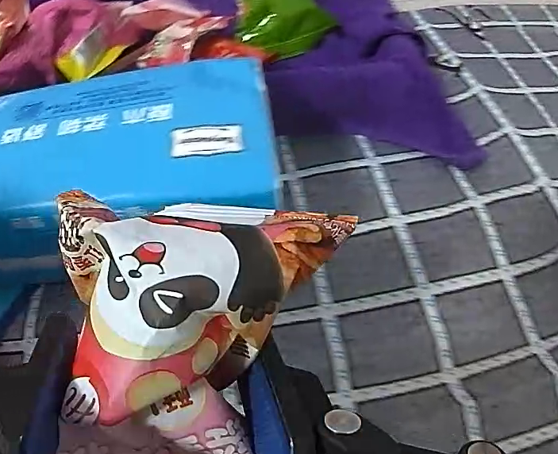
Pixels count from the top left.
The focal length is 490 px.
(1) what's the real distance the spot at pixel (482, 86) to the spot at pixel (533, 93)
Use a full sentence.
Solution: The real-world distance between the spot at pixel (482, 86) and the spot at pixel (533, 93) is approximately 3.8 cm.
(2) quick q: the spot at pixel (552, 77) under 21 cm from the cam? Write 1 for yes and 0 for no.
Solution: 0
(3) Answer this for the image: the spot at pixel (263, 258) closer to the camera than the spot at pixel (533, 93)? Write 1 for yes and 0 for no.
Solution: 1
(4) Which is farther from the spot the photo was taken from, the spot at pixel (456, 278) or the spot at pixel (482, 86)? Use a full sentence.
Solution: When the spot at pixel (456, 278) and the spot at pixel (482, 86) are compared by camera distance, the farther is the spot at pixel (482, 86).
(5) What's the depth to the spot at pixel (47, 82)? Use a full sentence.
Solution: The distance from the camera to the spot at pixel (47, 82) is 26.7 cm.
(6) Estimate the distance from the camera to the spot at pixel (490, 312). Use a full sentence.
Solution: Seen from the camera, the spot at pixel (490, 312) lies at a depth of 19.3 cm.
